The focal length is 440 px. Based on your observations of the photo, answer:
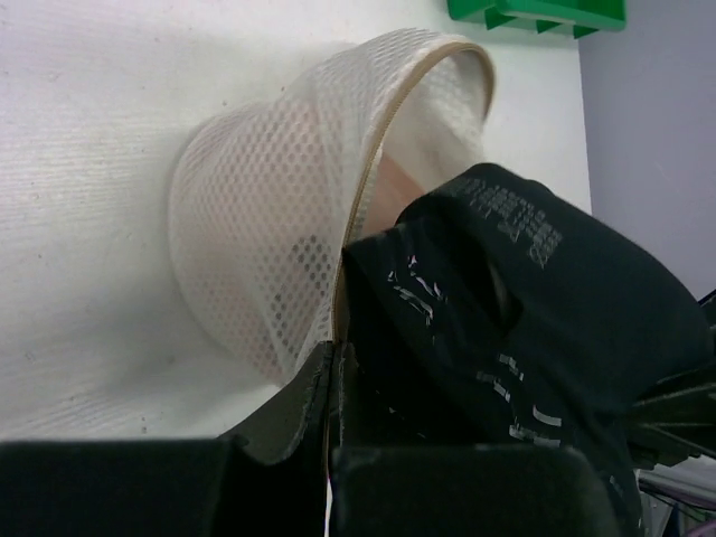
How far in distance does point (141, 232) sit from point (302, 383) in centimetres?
15.9

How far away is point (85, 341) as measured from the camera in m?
0.20

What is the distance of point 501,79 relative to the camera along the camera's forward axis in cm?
47.7

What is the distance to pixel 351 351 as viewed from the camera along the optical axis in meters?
0.12

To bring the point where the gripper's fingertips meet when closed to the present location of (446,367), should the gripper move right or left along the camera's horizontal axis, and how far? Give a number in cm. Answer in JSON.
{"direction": "right", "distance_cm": 2.8}

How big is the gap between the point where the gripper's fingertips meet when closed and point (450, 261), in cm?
5.4

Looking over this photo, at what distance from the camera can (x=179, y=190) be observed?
22.0 centimetres

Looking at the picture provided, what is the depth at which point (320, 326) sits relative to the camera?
0.16 m

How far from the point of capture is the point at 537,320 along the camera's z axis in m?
0.11

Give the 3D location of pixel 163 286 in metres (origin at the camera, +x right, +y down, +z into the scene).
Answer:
(-0.104, 0.008, 0.225)

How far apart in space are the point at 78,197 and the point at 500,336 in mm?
196

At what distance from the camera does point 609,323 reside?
0.389 feet

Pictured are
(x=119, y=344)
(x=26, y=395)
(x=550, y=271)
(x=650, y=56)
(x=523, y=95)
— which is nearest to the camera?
(x=550, y=271)

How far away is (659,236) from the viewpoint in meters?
0.67

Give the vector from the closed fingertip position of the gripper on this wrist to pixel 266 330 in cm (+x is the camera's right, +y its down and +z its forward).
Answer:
(-3.5, 0.1, 4.2)

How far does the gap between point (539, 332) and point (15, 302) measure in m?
0.20

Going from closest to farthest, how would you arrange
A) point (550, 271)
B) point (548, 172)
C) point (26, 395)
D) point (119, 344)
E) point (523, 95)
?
point (550, 271) < point (26, 395) < point (119, 344) < point (523, 95) < point (548, 172)

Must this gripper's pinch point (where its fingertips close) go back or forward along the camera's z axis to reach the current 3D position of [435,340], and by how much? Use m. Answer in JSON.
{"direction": "back", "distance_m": 0.041}

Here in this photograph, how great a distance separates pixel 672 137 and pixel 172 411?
0.73m

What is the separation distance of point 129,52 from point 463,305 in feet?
0.69

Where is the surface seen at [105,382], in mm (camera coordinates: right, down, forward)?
(-124, 52, 206)

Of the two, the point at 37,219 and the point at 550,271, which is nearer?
the point at 550,271

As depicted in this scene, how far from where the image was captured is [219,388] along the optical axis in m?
0.25

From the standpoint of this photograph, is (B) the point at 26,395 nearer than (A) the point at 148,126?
Yes

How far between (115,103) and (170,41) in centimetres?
4.7

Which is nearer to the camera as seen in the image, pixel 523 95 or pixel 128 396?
pixel 128 396

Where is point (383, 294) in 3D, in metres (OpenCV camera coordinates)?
(0.004, 0.006, 0.110)
